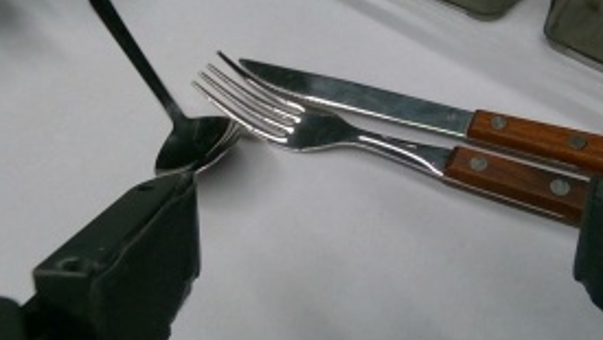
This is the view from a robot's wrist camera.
Is pixel 516,312 more remote from the camera than the wooden handle seen at 522,132?
Answer: No.
What is the direct line distance between pixel 435,218 and the wooden handle seen at 522,132? No need to be exact.
Answer: ~4 cm.
Report the depth value at pixel 330,34. No need to be exact.
Answer: ~23 cm.
